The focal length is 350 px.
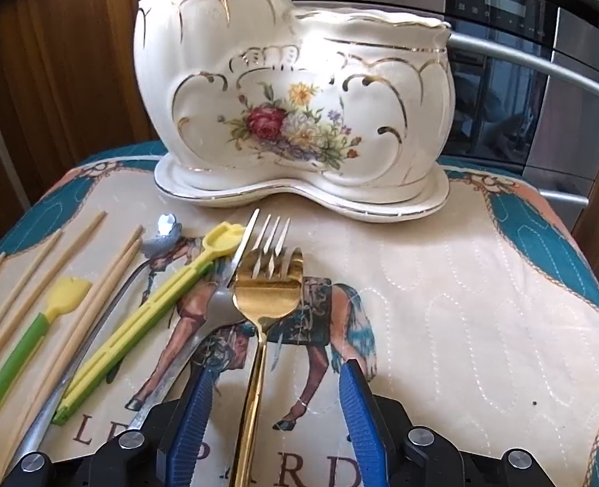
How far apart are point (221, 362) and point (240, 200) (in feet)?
0.321

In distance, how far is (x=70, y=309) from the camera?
14.9cm

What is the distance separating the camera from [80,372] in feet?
0.385

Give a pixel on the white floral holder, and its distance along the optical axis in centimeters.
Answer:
[293, 85], 14.8 centimeters

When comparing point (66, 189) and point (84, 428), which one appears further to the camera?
point (66, 189)

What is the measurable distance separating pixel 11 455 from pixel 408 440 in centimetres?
15.2

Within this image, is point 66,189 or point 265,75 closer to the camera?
point 265,75

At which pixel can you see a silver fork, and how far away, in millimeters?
(220, 304), 155 millimeters

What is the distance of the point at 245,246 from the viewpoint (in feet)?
0.567

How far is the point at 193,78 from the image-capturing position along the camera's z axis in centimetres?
14.2

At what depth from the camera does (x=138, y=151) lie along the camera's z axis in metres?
0.280

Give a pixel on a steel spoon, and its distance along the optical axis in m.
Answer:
(108, 310), 0.149 m

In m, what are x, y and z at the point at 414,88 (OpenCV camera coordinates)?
(0.050, -0.068, 0.135)

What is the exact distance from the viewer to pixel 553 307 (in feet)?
0.487

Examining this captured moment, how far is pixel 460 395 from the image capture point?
11.6cm

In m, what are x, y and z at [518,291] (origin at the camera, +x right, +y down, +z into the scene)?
(0.118, 0.022, 0.158)

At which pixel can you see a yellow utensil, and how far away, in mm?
[142, 332], 138 mm

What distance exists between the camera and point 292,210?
208 mm

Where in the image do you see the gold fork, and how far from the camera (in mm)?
(254,366), 126 mm

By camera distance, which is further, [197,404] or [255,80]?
[255,80]

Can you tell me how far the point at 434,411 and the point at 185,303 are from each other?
4.65 inches
